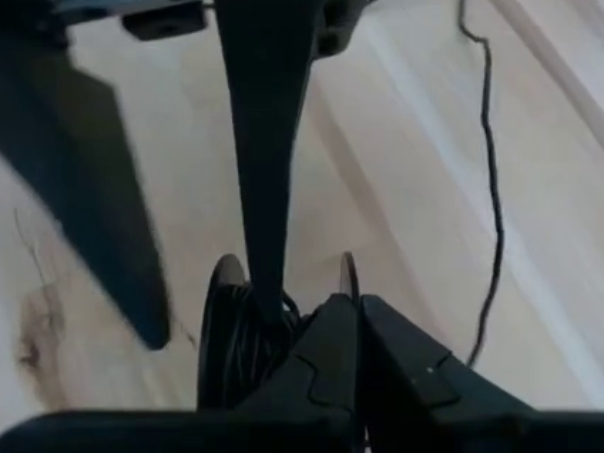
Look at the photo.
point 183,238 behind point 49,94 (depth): 8 centimeters
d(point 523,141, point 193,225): 15 centimeters
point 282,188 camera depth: 10 centimeters
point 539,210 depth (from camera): 19 centimeters
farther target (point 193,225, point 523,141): point 523,141
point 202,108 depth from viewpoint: 19 centimeters
